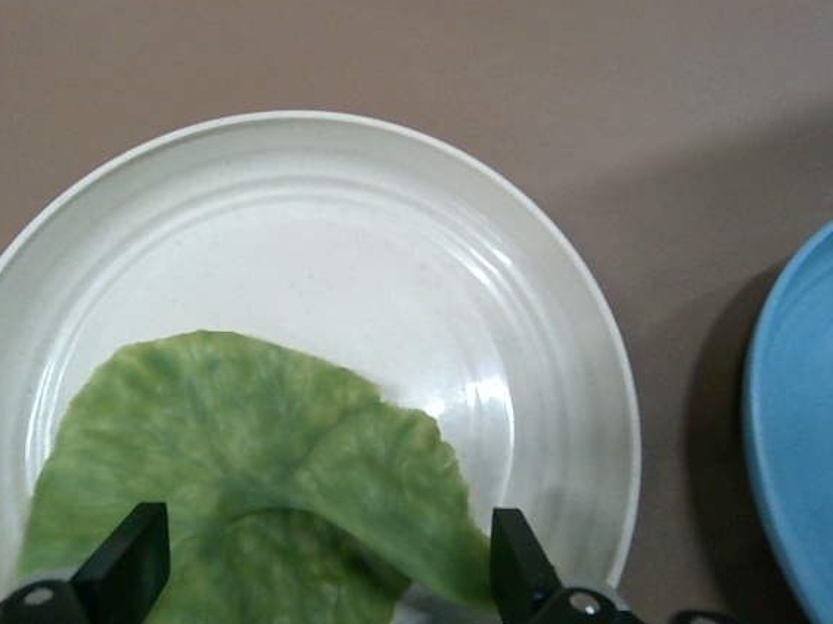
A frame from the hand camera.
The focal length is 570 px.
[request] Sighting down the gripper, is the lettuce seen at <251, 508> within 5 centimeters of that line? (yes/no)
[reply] yes
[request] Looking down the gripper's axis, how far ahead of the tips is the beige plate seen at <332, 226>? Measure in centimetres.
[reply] 4.7 centimeters along the approach axis.
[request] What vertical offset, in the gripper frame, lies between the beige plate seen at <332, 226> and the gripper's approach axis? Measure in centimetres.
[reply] Just 9.2 centimeters up.
